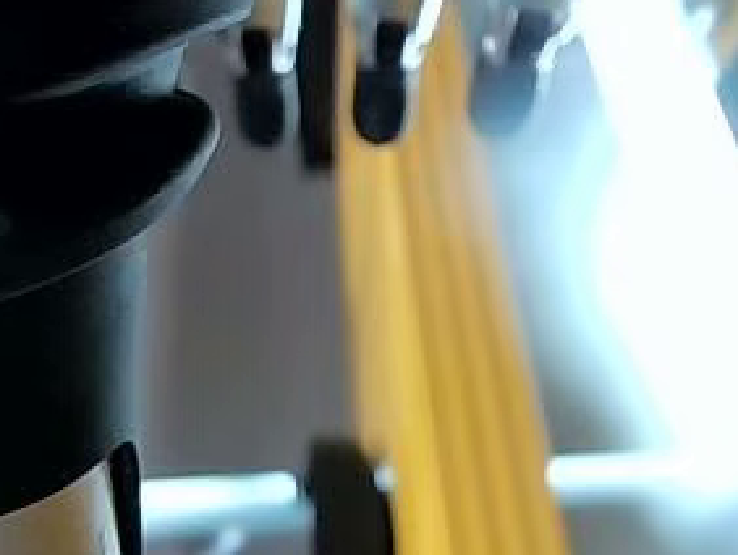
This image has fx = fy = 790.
- Nearer to camera: pixel 108,71, or pixel 124,498? Answer in a sentence.
- Pixel 108,71 is nearer.
- how far is pixel 90,362 from pixel 359,113 in real life
Tell me briefly.
- Estimated: 4.3 inches.
- Depth reading at pixel 74,291? Tell me briefly.
- Estimated at 2.9 inches.
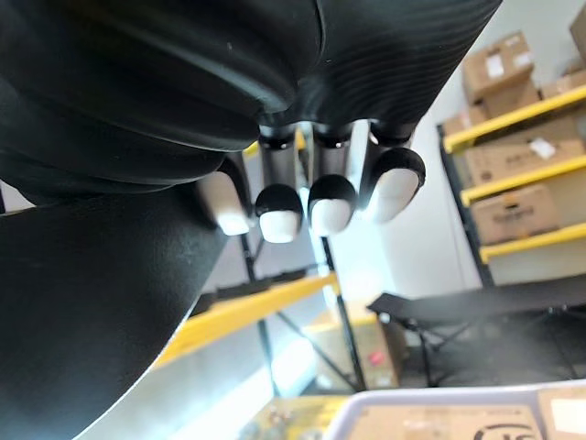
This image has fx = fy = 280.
- Nearer to camera: pixel 450,71, or pixel 279,237? Answer in a sentence.
- Pixel 450,71 is nearer.
- how far is pixel 395,156 from pixel 93,267 in real life
Tell me briefly.
- Estimated: 4.1 inches.
- Depth reading at pixel 93,267? Tell me briefly.
- Estimated at 3.3 inches.
